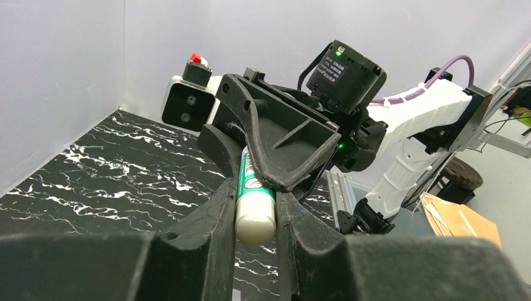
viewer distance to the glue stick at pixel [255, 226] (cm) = 11
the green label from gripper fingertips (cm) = 2
